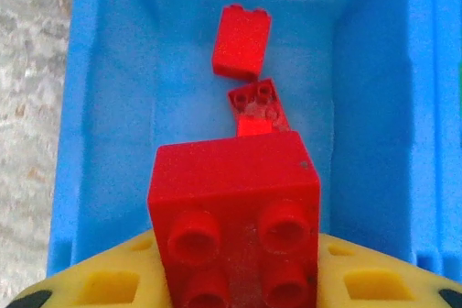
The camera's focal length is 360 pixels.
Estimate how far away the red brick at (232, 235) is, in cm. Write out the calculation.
Physical size ~ 2.9 cm
Opposite edges: (155, 235), (316, 235)
Size in the image = 316 - 155 = 161 px
Distance = focal length * physical size / size in the image = 360 * 2.9 / 161 = 6.5 cm
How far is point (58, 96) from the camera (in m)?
0.26
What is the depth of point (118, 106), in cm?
18.4
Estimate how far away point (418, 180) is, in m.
0.14
